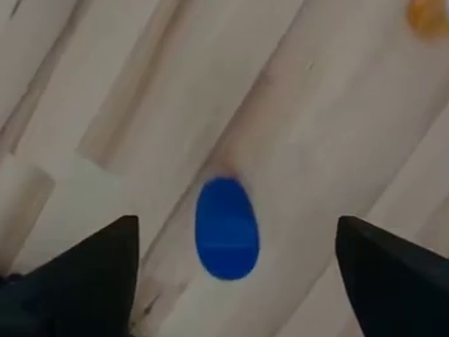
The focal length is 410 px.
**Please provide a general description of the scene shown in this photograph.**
The photograph shows a pale, wood-like surface with diagonal lines running across it. A smooth, blue, oval object lies near the centre, between two dark shapes at the lower edges that appear to be gripper fingers. A small, blurry, orange-yellow object is partly visible in the upper right corner.

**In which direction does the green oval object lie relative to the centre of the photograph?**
The oval object is blue rather than green, and it lies slightly below the centre.

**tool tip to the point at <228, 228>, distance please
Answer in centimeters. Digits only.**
13.8

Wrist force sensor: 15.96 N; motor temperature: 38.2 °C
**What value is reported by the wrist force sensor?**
15.96 N

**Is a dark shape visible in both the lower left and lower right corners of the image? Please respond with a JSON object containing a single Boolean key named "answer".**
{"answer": true}

